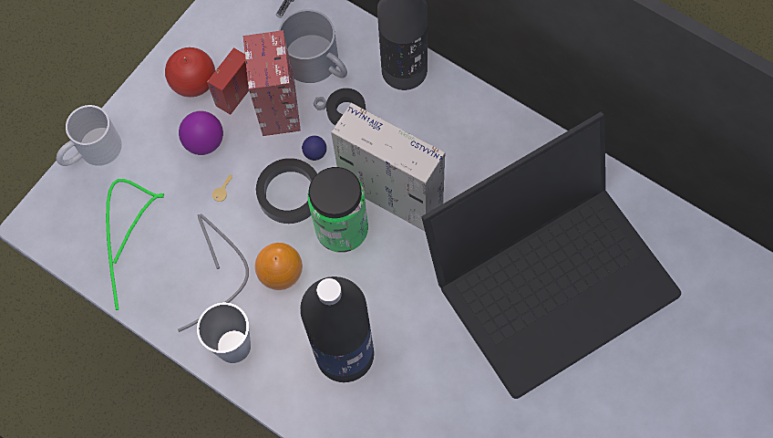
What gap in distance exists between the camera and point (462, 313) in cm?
173.9

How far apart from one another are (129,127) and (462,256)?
593 mm

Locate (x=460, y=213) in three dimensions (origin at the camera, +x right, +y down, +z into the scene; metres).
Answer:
(0.105, -0.007, 1.640)

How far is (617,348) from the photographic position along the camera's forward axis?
5.658 ft

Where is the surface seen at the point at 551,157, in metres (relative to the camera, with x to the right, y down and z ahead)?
(0.238, -0.088, 1.660)

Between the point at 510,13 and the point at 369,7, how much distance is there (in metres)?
0.384

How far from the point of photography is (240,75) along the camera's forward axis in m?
1.837

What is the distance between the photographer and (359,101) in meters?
1.867

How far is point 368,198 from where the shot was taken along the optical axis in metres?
1.814

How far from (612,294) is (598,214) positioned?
129 millimetres

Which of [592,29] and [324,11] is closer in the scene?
[592,29]

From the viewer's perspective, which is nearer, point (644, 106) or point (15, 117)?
point (644, 106)

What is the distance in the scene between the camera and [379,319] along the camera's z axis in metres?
1.752

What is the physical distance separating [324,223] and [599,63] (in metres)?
0.517

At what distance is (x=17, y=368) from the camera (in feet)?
8.849

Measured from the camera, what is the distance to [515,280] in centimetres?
175.4
